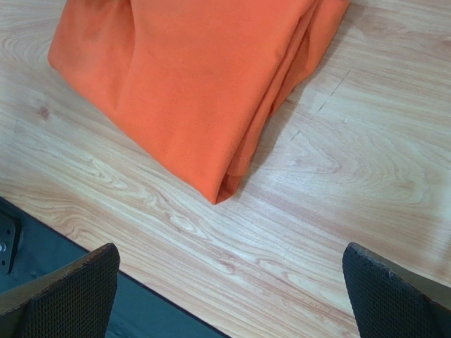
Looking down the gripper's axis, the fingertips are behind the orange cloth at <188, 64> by 18.2 centimetres.
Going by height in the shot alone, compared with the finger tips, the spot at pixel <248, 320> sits lower.
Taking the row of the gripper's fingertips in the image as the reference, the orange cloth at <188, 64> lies above it.
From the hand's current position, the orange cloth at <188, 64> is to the left.
